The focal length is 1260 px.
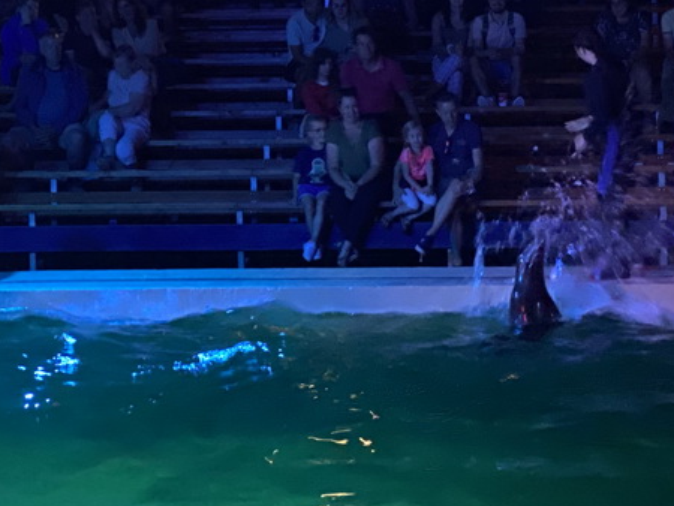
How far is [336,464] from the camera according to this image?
4785mm

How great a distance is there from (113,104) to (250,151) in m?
1.17

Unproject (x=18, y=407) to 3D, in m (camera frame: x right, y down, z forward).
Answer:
(-1.39, 0.67, 5.75)

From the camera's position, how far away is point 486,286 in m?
7.14

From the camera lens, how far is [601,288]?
7.05m

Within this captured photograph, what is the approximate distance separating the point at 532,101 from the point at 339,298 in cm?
366

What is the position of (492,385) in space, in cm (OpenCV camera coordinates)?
(70, 60, 574)

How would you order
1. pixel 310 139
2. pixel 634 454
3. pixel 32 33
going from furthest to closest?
pixel 32 33 → pixel 310 139 → pixel 634 454

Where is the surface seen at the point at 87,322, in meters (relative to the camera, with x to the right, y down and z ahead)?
(-1.40, 0.38, 7.35)

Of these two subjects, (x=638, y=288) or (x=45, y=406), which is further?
(x=638, y=288)

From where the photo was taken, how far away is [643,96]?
9432 mm

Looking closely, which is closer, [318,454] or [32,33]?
[318,454]

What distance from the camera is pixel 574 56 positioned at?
10569 millimetres

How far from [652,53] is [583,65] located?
2.38 feet

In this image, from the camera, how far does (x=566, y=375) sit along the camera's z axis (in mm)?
5865

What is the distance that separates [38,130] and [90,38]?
1.00m

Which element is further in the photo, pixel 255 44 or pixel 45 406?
pixel 255 44

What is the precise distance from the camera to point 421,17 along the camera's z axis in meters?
11.2

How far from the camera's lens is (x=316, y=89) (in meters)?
9.49

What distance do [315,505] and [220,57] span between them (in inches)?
296

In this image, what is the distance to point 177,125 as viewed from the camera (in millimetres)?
10774

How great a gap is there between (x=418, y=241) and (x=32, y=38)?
4.05 metres

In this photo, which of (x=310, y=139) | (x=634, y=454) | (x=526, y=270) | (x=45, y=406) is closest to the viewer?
(x=634, y=454)
